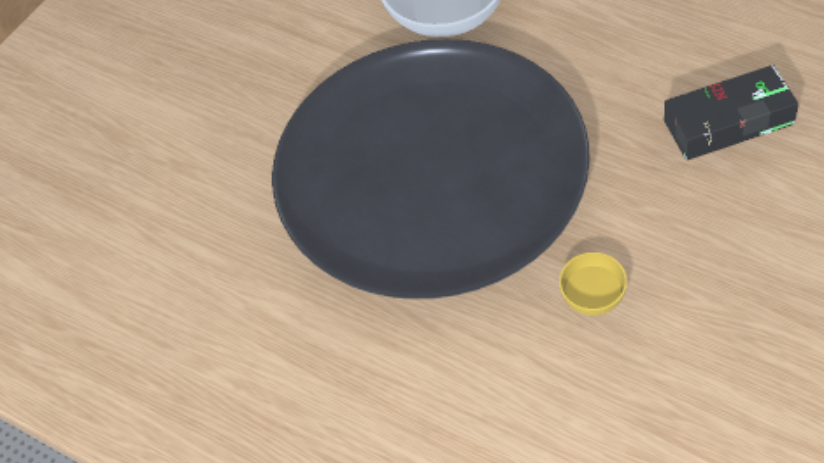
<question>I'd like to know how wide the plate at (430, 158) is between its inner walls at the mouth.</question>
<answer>Approx. 25.2 centimetres.</answer>
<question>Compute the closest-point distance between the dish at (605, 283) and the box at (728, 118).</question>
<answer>Approx. 11.9 centimetres.</answer>
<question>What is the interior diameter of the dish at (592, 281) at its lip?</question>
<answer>Approx. 4.8 centimetres.</answer>
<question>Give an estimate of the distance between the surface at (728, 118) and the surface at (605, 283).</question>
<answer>Approx. 17.2 centimetres.</answer>
